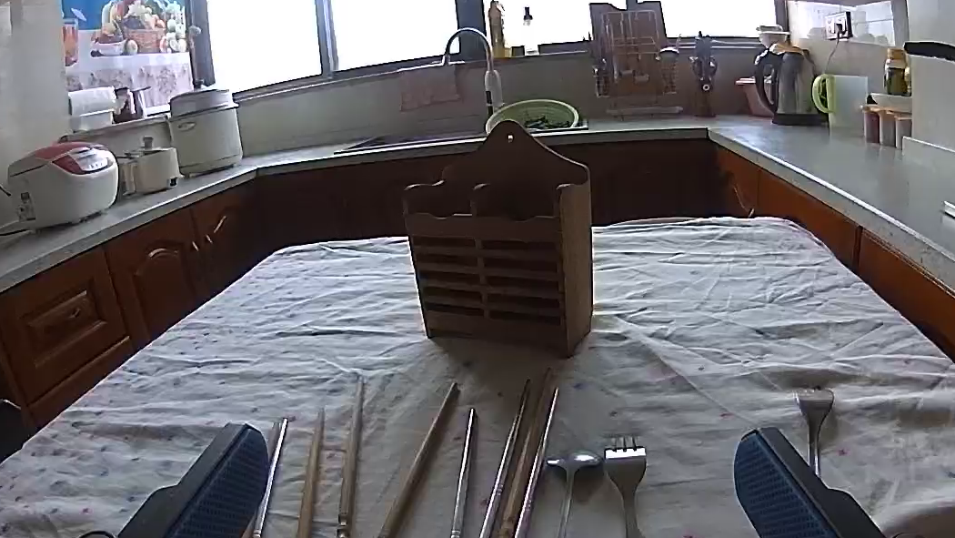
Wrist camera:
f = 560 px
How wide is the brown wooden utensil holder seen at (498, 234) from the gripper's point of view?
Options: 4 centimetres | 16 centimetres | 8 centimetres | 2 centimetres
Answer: 16 centimetres
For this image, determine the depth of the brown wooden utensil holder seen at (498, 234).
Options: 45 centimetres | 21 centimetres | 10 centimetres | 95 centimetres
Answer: 45 centimetres
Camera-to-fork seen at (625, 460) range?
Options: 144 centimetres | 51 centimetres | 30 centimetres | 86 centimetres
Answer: 30 centimetres
